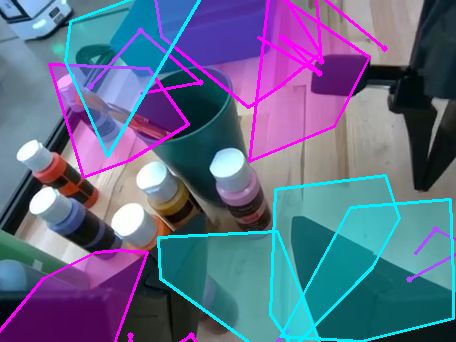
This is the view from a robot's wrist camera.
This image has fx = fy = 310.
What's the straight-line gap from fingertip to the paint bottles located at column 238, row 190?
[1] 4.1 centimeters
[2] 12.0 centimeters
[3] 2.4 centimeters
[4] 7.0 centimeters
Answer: [2]
